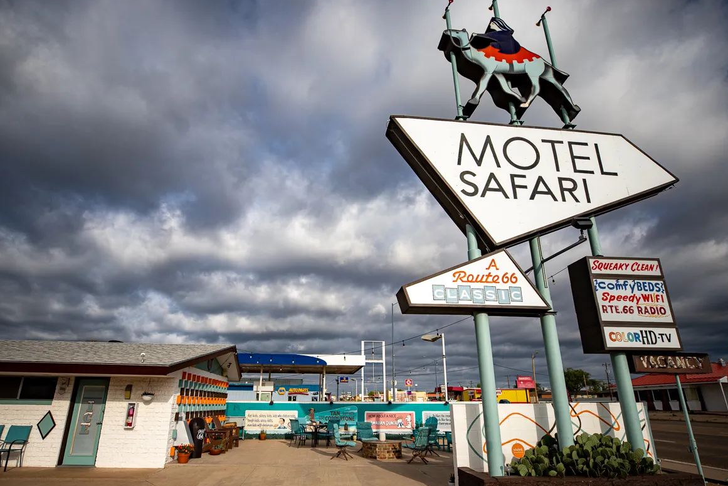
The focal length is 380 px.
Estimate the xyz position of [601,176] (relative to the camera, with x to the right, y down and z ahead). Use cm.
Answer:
(556, -155, 937)

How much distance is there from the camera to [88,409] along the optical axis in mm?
10672

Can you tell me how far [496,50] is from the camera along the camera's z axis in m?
9.58

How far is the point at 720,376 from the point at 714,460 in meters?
35.2

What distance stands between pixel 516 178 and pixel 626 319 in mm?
3745

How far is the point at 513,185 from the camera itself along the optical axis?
8.71 meters

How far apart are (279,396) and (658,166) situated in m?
26.0

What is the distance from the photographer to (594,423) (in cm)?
860

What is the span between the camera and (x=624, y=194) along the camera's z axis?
927 cm

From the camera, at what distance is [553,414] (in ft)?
27.1

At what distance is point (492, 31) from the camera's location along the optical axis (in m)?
9.95

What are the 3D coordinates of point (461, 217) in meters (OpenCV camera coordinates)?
(2.12, -0.53, 8.50)

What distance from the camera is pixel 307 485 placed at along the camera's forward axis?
8261 mm

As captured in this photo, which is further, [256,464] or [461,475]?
[256,464]

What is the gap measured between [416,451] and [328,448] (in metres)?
3.96

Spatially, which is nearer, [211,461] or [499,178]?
[499,178]

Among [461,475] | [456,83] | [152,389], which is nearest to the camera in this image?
[461,475]

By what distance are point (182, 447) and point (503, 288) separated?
33.8 feet

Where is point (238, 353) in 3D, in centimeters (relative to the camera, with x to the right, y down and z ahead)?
(-742, 656, 2213)

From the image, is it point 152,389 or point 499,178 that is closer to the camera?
point 499,178

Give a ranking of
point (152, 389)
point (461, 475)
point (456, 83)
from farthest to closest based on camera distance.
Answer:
point (152, 389), point (456, 83), point (461, 475)

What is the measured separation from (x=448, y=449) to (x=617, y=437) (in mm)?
7751

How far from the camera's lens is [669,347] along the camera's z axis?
8.20 meters
